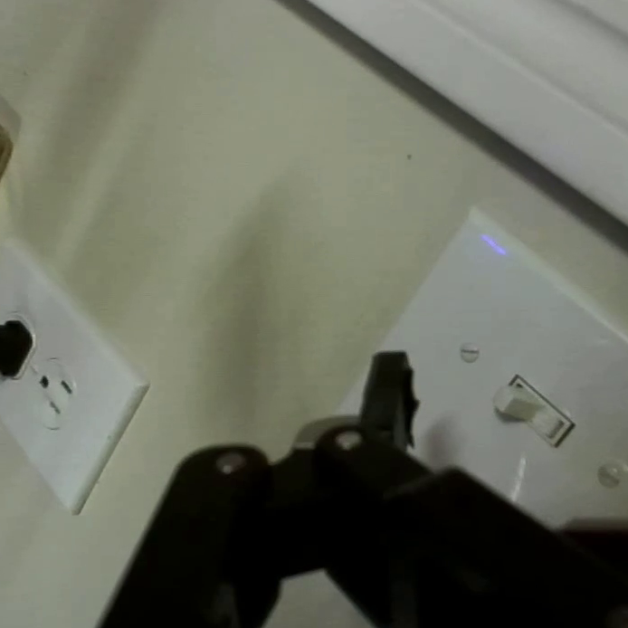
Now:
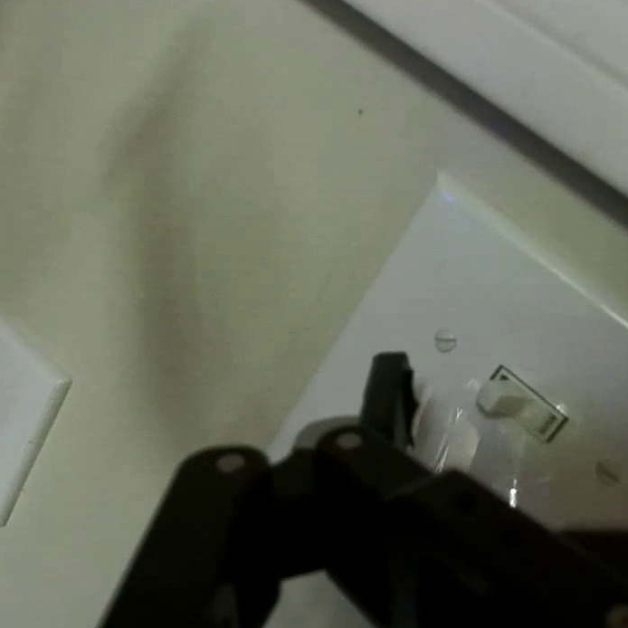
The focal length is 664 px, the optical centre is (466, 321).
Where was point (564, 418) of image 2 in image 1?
[571, 424]
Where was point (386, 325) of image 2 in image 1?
[419, 338]
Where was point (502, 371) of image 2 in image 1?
[518, 380]
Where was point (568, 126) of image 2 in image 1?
[580, 166]
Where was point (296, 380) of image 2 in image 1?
[340, 387]
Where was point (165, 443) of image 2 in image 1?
[223, 442]
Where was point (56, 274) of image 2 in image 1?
[147, 291]
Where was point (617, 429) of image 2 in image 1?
[619, 436]
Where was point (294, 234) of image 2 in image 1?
[347, 259]
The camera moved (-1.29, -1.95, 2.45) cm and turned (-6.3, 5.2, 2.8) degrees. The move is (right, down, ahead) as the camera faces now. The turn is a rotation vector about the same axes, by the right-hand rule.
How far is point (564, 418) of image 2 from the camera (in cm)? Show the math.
Same point in image 1: (571, 424)
Lens distortion: small
Corrected for the turn = (571, 424) rotated by (6.3, -5.2, -2.8) degrees = (512, 346)
Shift in y = 346 - 418 = -72 px
Pixels from centre = 346 - 321 = 25 px
Depth = (focal length · move down - pixels from centre · move ahead) / shift = (664 · (-1.95) - 25 · 2.45) / (-72) = (-1294.8 - 61.25) / (-72) = -1356.05 / (-72) = 18.8 cm
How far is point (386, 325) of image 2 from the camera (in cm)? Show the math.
Same point in image 1: (419, 338)
Lens distortion: small
Corrected for the turn = (419, 338) rotated by (6.3, -5.2, -2.8) degrees = (357, 268)
Shift in y = 268 - 325 = -57 px
Pixels from centre = 268 - 321 = -53 px
Depth = (focal length · move down - pixels from centre · move ahead) / shift = (664 · (-1.95) - (-53) · 2.45) / (-57) = (-1294.8 - (-129.85)) / (-57) = -1164.95 / (-57) = 20.4 cm
